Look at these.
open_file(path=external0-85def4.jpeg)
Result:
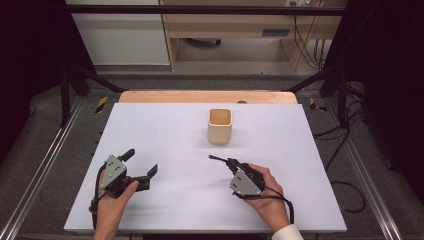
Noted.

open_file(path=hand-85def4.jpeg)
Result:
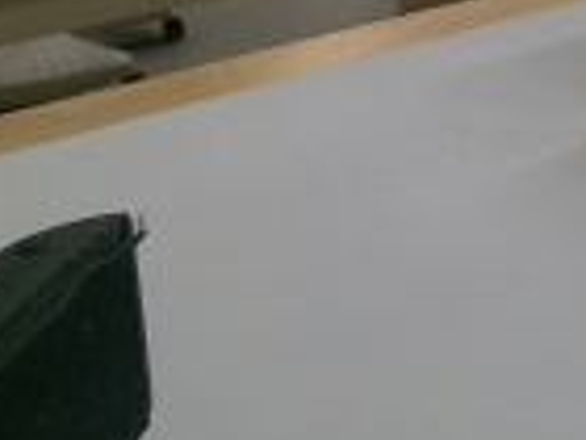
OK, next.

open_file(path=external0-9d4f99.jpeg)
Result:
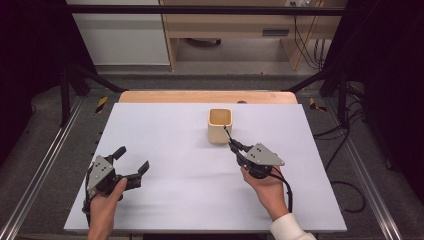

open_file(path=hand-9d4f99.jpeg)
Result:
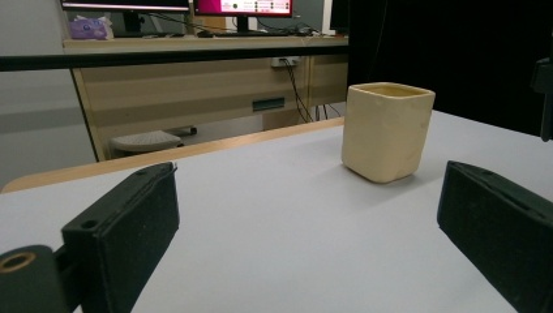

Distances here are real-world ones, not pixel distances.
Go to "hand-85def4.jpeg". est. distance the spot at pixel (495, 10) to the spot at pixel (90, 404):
20 inches.
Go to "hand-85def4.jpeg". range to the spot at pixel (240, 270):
13 inches.
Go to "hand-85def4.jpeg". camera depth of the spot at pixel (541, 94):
16 inches.
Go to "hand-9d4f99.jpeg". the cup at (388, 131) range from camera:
12 inches.
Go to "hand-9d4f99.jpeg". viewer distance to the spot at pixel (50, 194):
13 inches.
